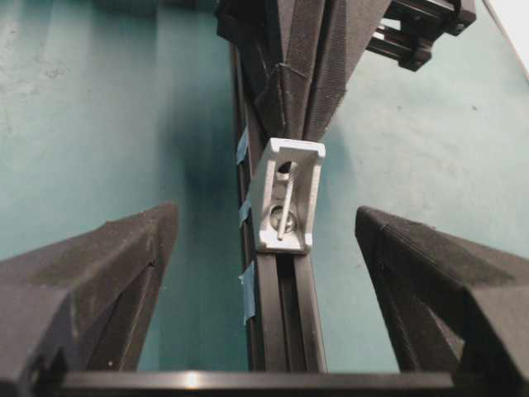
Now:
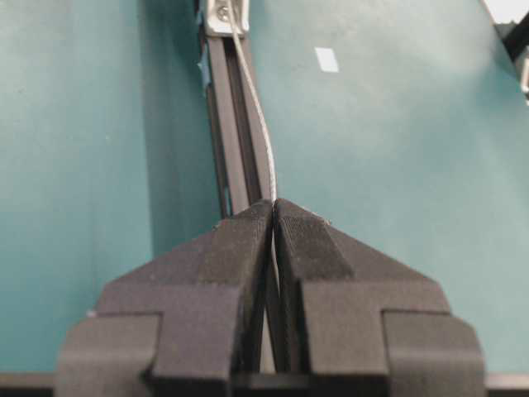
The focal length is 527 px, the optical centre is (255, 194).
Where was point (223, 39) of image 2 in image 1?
[277, 255]
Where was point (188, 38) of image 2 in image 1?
[227, 220]
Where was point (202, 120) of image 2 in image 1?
[237, 349]
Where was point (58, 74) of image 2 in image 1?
hidden
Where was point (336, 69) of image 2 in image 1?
hidden
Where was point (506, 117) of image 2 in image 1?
out of view
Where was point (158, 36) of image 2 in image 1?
[188, 218]
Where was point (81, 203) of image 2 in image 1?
out of view
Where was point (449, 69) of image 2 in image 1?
out of view
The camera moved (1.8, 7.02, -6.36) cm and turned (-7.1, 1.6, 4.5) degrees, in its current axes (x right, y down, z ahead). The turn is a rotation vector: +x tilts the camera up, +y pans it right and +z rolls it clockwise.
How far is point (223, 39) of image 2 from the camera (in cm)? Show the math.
In image 1: (277, 255)
Lens distortion: small
Without the rotation = (277, 255) rotated by (7.1, -1.6, -4.5) degrees = (264, 188)
Disparity in y = 188 - 39 = 149 px
Pixels from centre = 188 - 194 = -6 px
Depth = (focal length · move down - pixels from centre · move ahead) / disparity = (527 · 7.02 - (-6) · (-6.36)) / 149 = (3699.54 - 38.16) / 149 = 3661.38 / 149 = 24.6 cm
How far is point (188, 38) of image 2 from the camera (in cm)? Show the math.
In image 1: (227, 220)
Lens distortion: small
Without the rotation = (227, 220) rotated by (7.1, -1.6, -4.5) degrees = (212, 157)
Disparity in y = 157 - 38 = 119 px
Pixels from centre = 157 - 194 = -37 px
Depth = (focal length · move down - pixels from centre · move ahead) / disparity = (527 · 7.02 - (-37) · (-6.36)) / 119 = (3699.54 - 235.32) / 119 = 3464.22 / 119 = 29.1 cm
